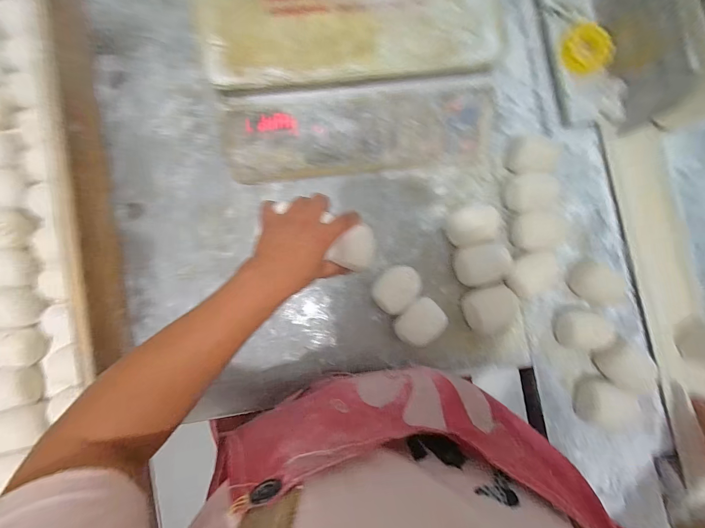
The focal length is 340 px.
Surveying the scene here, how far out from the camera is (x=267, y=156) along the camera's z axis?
0.421 meters

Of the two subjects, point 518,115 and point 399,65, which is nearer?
point 399,65

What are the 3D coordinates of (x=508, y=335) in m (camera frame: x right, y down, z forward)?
(0.207, 0.095, 0.449)

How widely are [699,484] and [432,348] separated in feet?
1.163

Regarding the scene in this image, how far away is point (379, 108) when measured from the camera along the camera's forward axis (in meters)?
0.401

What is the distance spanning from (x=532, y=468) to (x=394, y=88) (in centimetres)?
40.1

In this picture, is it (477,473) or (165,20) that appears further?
(165,20)

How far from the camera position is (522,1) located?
0.490m

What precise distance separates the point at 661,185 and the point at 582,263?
150 millimetres

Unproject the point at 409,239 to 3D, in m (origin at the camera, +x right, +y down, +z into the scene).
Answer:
(0.077, -0.033, 0.454)

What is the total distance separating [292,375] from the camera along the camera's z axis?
0.434 metres

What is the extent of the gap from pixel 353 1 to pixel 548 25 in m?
0.302

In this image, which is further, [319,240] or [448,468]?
[319,240]

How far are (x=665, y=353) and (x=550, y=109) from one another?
0.362 m

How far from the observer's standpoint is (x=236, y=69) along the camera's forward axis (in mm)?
367

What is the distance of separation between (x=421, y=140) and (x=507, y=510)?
14.98 inches

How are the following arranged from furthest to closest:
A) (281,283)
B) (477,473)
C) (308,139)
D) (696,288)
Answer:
(696,288), (308,139), (281,283), (477,473)

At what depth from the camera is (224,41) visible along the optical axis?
36.9cm

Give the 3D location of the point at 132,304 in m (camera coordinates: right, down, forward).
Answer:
(-0.280, 0.051, 0.430)

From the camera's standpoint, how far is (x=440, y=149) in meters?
0.438

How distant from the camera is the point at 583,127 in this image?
463mm

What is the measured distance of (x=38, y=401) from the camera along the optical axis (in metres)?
0.419

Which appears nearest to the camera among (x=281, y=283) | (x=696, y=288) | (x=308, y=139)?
(x=281, y=283)
